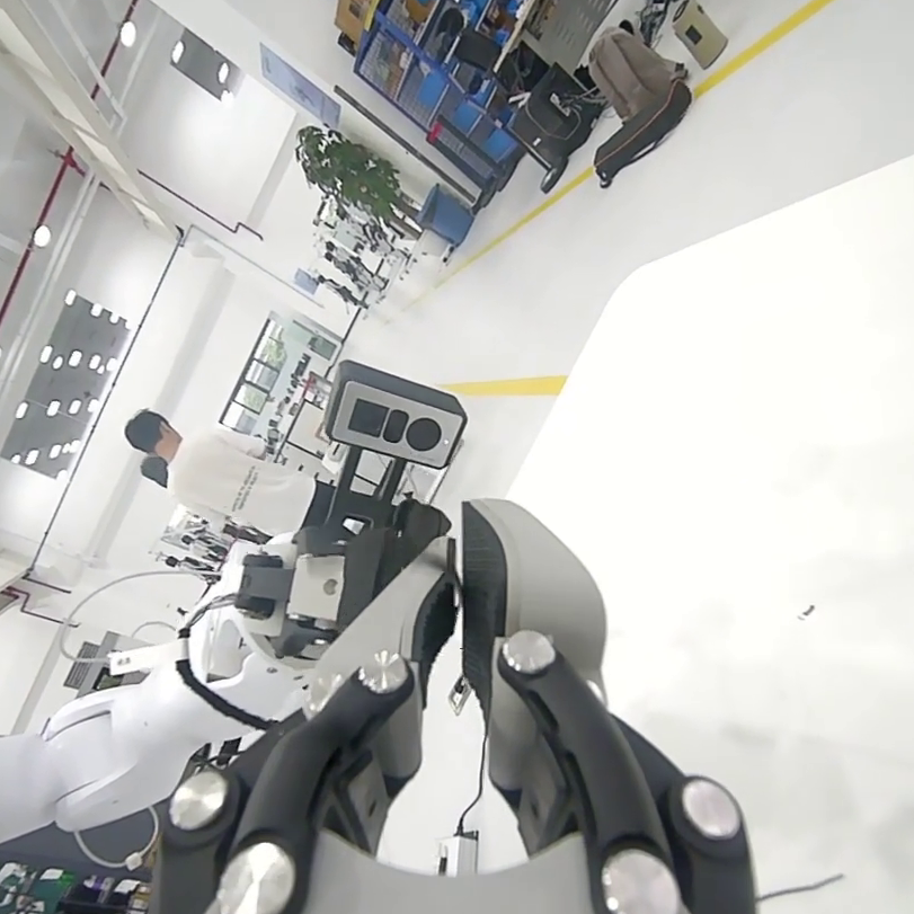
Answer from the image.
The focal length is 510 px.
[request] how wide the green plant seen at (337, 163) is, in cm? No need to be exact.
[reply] It measures about 56 cm.
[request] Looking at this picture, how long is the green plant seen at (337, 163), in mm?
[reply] I make the green plant seen at (337, 163) about 1177 mm.
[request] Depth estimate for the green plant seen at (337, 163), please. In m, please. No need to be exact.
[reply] 4.87 m, roughly.
